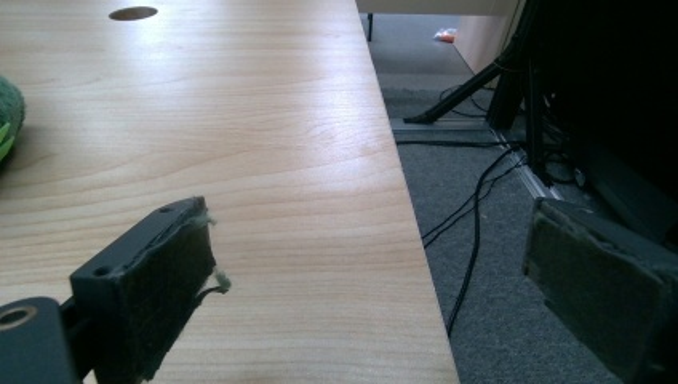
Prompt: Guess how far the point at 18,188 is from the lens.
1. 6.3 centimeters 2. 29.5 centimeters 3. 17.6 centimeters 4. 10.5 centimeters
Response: 3.

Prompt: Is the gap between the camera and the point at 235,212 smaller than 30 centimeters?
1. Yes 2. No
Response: 1.

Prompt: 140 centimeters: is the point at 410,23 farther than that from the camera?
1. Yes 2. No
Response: 1.

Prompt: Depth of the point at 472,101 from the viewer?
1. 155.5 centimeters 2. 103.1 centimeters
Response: 1.

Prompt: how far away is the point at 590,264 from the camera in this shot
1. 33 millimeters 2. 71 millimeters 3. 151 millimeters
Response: 2.

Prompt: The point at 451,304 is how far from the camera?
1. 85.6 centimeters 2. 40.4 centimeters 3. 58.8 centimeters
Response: 1.

